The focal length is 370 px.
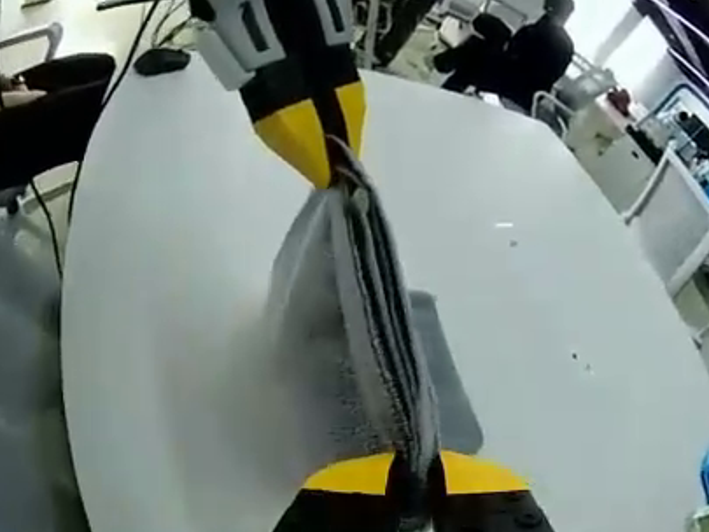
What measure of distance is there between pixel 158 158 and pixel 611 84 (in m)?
2.667

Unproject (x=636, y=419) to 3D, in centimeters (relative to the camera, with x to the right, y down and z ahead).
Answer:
(43.1, 23.6, 41.5)

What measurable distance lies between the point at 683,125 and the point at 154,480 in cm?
646.3

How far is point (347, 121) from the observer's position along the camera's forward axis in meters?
0.180

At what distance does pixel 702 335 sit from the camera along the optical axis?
5.681ft

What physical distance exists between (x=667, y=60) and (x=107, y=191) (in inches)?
292.90

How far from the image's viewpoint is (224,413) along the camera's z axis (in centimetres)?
26.3

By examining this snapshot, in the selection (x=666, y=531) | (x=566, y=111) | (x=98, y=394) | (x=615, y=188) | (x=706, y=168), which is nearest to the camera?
(x=98, y=394)

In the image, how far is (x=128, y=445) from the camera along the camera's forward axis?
0.220m

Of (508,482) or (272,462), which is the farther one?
(272,462)

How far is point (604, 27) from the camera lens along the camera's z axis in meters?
3.864

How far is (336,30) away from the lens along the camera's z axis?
0.557 ft

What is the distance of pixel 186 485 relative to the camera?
22.0cm

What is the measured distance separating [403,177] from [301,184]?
16.3cm

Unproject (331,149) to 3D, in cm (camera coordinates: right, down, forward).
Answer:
(-1.2, -5.8, 17.7)

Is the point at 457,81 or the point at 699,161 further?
the point at 699,161

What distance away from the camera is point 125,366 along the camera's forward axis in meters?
0.255
